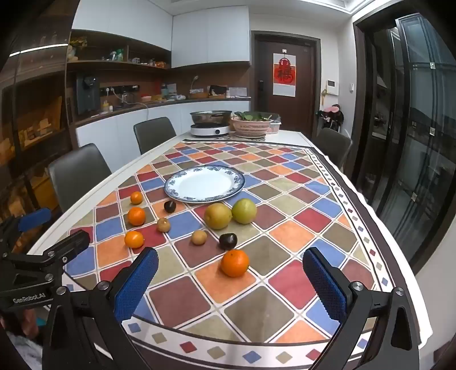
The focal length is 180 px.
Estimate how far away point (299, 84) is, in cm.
202.2
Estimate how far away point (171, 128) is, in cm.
120.8
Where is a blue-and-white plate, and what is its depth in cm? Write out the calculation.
Pixel: (201, 184)
Opposite edges: (164, 188), (244, 179)
Span in pixels = √((244 − 164)² + (188 − 179)²) = 81 px
Physical span ≈ 21.8 cm
Distance from the camera = focal length × physical span ÷ span in pixels = 180 × 21.8 ÷ 81 = 48.4 cm
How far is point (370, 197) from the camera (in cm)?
140.2
